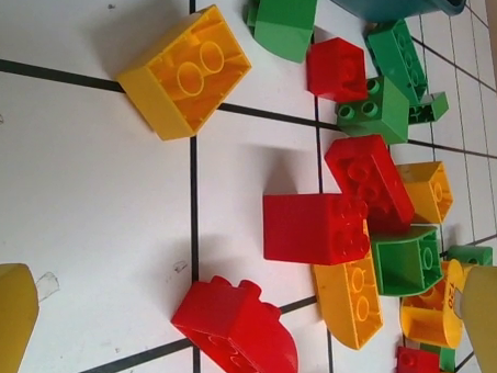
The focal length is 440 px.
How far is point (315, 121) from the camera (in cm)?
26.5
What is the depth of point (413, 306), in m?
0.32
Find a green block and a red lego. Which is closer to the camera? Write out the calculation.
Green block: pixel (284, 2), depth ≈ 22.1 cm
Red lego: pixel (236, 328), depth ≈ 15.3 cm
Compare the depths: 15.3 < 22.1
Closer to the camera: red lego
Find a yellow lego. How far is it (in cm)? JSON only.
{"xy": [177, 82], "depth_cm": 16.0}
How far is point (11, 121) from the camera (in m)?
0.14
